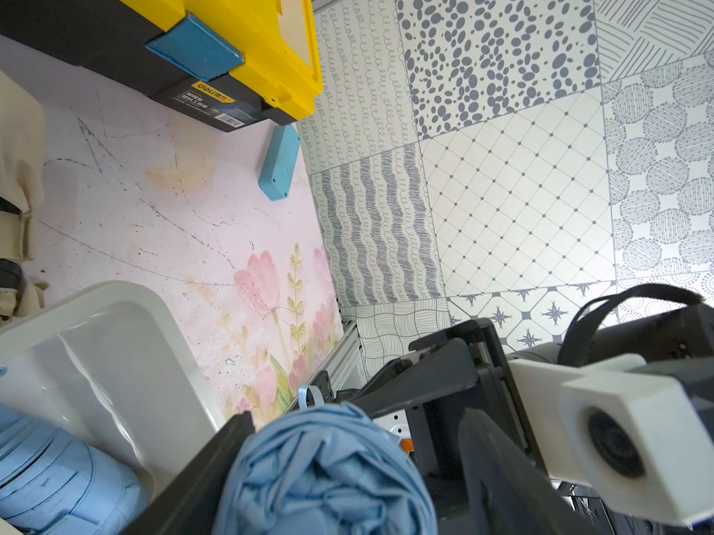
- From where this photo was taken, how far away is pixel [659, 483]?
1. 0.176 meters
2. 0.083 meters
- 2. 0.083 meters
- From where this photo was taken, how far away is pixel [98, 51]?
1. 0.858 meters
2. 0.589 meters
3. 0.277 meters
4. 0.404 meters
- 3. 0.277 meters
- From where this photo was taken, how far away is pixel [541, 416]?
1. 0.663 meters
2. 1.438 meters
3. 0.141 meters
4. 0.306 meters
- 3. 0.141 meters
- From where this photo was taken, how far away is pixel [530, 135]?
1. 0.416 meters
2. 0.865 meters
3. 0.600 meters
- 3. 0.600 meters
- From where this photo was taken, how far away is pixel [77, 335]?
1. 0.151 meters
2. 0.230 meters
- 2. 0.230 meters
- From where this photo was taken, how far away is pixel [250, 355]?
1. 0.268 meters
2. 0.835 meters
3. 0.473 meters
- 3. 0.473 meters
